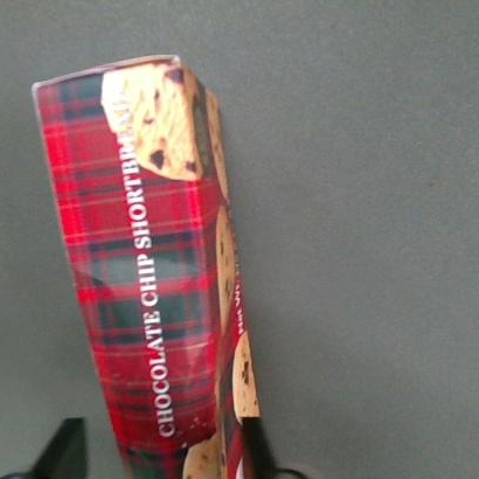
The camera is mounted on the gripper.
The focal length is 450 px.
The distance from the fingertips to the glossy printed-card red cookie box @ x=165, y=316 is 5.9 centimetres.
